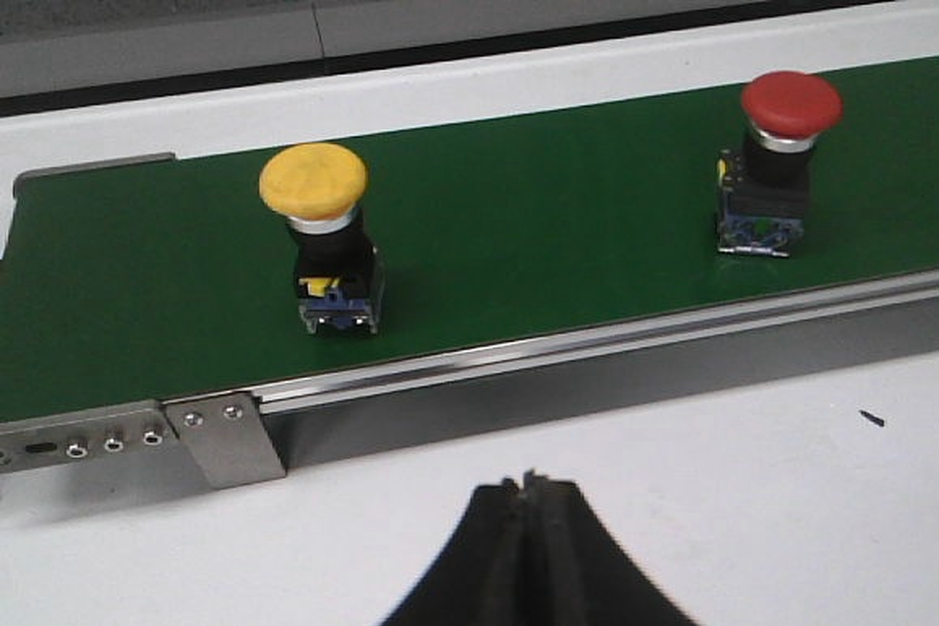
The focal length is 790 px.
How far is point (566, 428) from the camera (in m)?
0.39
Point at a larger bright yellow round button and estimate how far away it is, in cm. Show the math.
Position in the image: (312, 179)
Opposite edges: (260, 181), (365, 181)
Size in the image = 365 - 260 = 105 px
Real size ≈ 3.8 cm
Distance = focal length * real size / size in the image = 790 * 3.8 / 105 = 28.6 cm
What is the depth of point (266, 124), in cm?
53.1
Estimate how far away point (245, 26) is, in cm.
53.5
